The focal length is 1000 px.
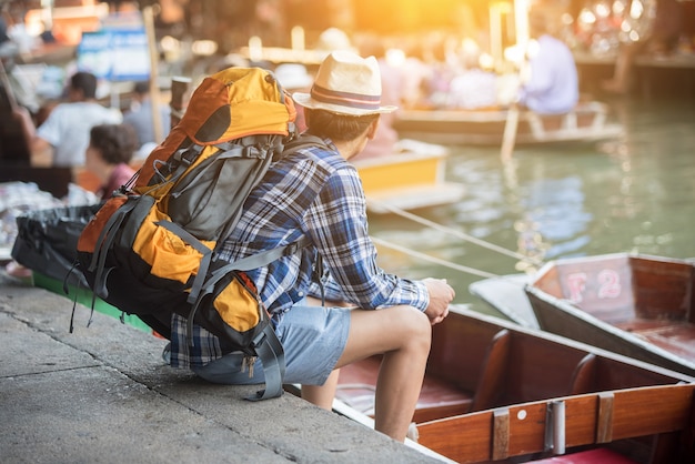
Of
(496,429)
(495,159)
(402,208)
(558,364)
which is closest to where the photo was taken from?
(496,429)

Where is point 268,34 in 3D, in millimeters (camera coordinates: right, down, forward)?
(-2771, -6880, 35031)

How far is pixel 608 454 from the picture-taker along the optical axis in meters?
3.87

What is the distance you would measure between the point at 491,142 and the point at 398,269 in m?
6.23

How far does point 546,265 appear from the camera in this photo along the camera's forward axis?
600 cm

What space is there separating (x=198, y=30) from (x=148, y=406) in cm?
3689

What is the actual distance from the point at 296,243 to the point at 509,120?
11.6m

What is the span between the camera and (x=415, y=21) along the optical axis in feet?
101

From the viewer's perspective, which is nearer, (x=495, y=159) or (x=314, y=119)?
(x=314, y=119)

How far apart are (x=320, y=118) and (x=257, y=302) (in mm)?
608

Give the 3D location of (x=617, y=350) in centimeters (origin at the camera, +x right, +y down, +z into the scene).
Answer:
(128, 56, 475)

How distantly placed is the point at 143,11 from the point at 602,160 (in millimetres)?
7785

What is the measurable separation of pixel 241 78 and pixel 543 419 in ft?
5.28

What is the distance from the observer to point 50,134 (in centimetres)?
819

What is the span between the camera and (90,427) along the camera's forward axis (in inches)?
123

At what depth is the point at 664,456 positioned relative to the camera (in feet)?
12.2

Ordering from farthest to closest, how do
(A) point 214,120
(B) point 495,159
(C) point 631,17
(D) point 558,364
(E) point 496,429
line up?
1. (C) point 631,17
2. (B) point 495,159
3. (D) point 558,364
4. (E) point 496,429
5. (A) point 214,120

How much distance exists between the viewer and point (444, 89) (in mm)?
16047

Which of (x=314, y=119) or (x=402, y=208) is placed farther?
(x=402, y=208)

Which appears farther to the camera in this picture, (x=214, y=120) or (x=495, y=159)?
(x=495, y=159)

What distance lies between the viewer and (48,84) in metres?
13.5

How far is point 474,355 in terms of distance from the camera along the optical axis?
4766mm

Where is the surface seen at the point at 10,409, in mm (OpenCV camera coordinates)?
(-1114, 586, 3318)
